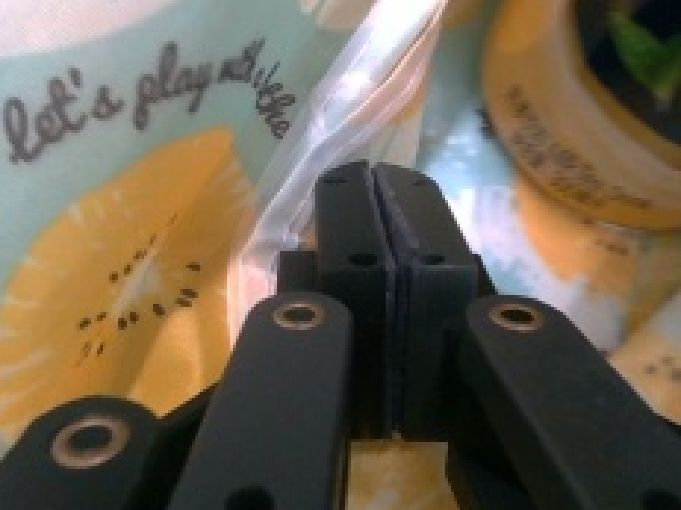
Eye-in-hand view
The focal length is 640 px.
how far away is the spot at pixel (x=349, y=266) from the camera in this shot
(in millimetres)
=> 83 mm or so.
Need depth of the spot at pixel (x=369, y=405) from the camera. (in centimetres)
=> About 8.7 cm.
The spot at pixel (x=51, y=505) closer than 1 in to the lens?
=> no
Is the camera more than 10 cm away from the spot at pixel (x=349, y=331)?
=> no
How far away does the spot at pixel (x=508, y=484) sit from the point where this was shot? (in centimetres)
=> The depth is 7.5 cm.
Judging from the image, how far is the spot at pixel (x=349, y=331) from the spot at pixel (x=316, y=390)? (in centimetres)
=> 1.2 cm
